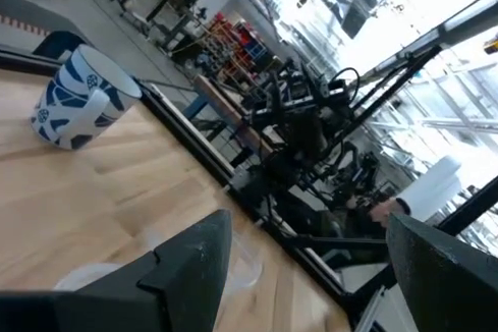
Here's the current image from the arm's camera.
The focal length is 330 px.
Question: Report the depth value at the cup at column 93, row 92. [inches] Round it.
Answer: 15

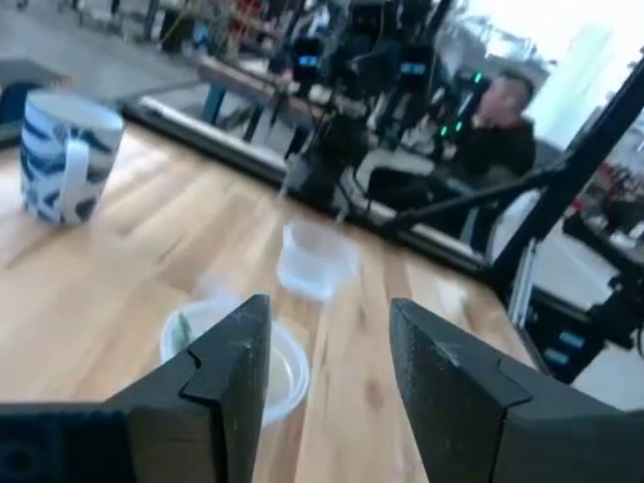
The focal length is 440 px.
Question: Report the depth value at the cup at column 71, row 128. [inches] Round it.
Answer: 15

